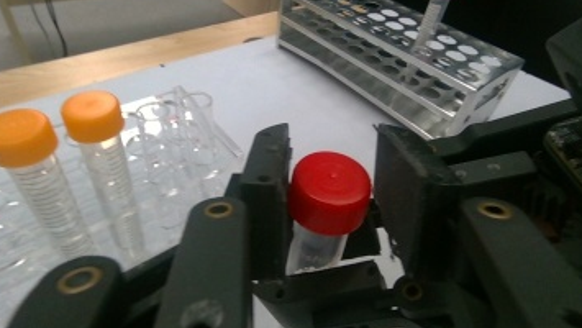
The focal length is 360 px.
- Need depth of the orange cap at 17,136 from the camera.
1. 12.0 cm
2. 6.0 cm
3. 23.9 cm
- 1
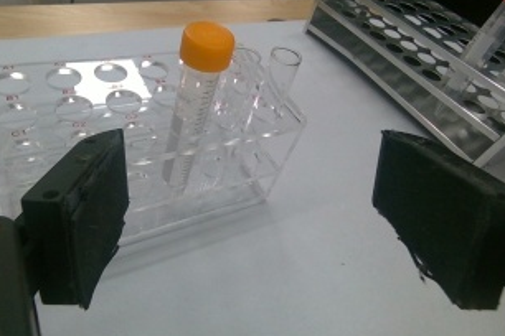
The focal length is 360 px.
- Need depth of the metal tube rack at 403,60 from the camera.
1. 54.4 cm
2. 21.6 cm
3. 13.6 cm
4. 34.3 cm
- 4
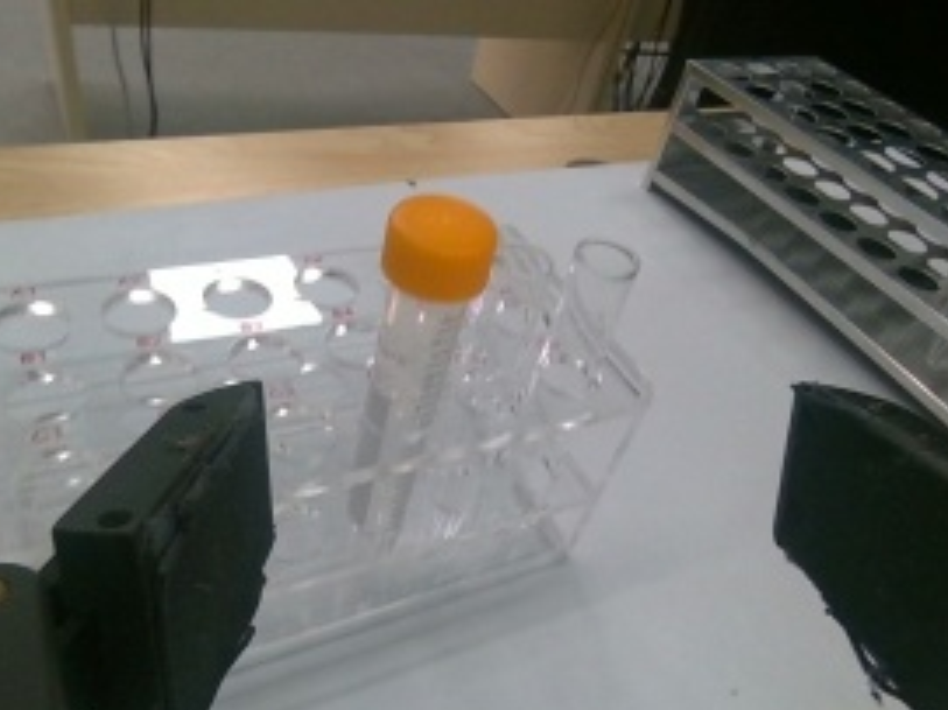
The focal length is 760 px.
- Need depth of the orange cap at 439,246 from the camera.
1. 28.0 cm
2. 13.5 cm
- 2
